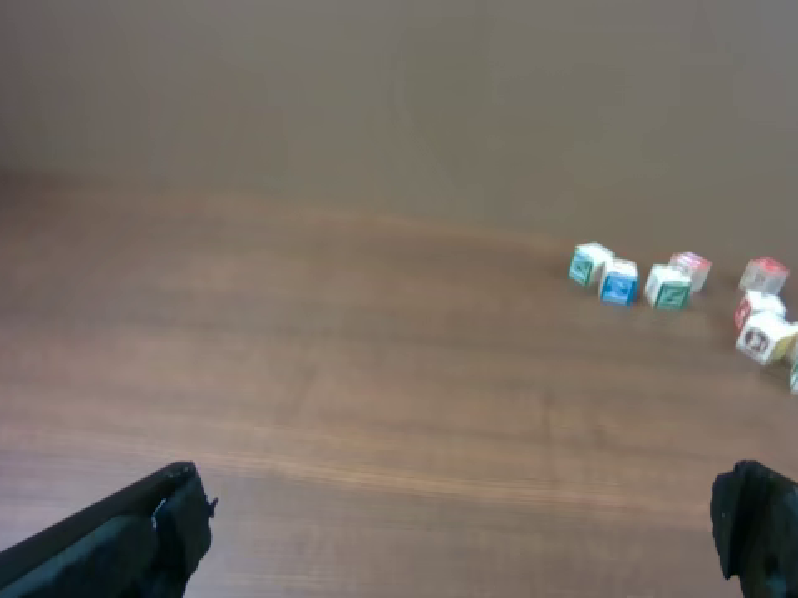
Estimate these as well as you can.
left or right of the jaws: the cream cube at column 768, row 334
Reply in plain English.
That's right.

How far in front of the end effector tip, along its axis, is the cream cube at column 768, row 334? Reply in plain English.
32.7 centimeters in the pointing direction.

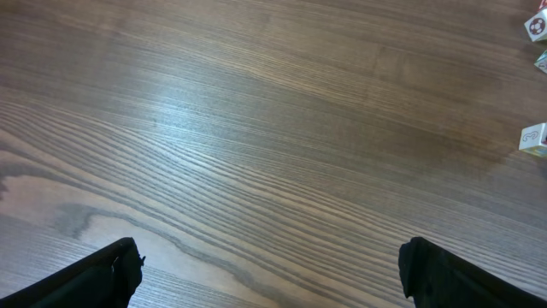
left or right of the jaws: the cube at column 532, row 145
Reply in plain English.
That's right.

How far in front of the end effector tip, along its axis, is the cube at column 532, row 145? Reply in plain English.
24.4 centimeters in the pointing direction.

